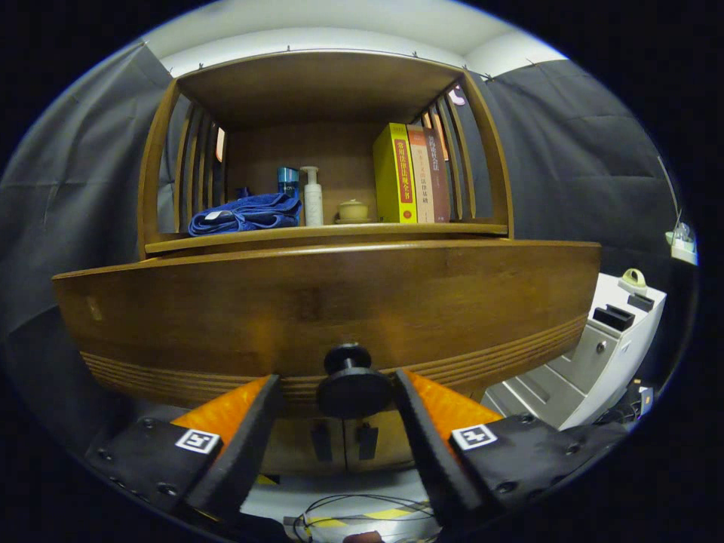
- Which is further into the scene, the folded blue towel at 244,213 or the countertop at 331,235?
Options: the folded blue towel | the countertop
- the folded blue towel
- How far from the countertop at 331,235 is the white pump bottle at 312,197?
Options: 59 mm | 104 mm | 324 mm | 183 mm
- 324 mm
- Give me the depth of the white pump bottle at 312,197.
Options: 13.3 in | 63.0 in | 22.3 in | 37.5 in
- 22.3 in
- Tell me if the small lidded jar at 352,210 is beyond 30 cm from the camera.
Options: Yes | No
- Yes
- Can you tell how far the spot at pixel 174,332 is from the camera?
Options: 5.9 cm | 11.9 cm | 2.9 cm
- 11.9 cm
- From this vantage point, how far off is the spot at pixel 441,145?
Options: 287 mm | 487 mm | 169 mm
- 487 mm
